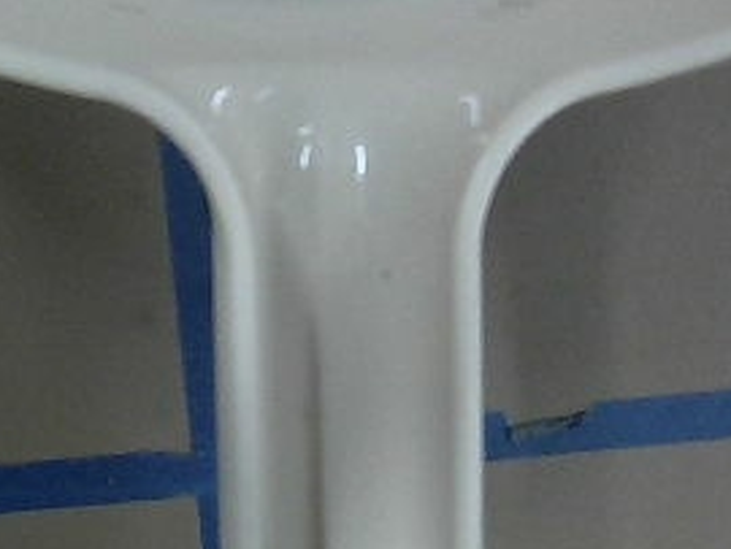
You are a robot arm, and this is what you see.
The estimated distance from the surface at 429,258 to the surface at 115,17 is 0.068 meters.
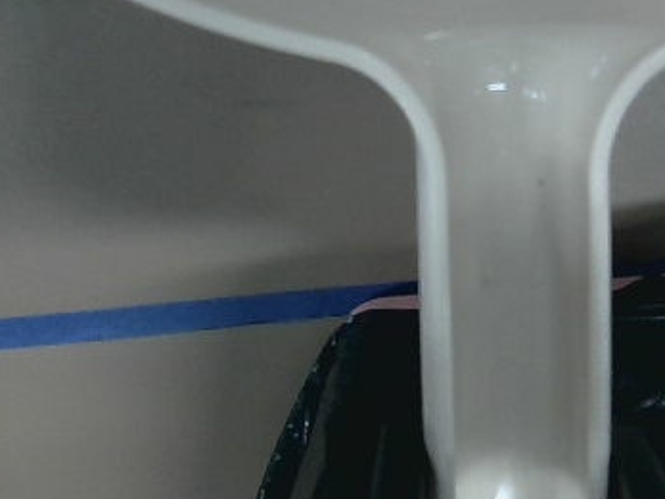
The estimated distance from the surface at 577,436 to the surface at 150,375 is 0.154 meters.
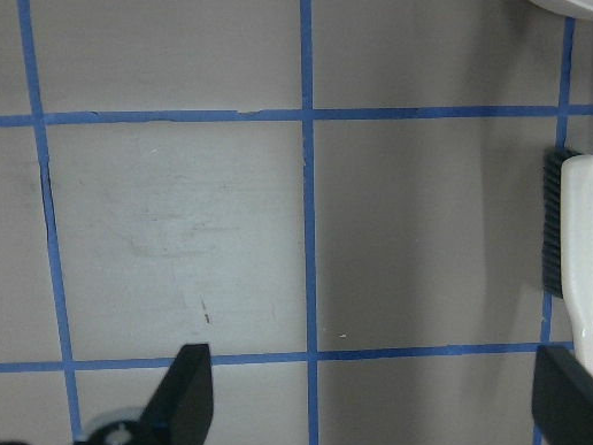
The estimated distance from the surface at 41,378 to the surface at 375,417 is 0.335 meters.
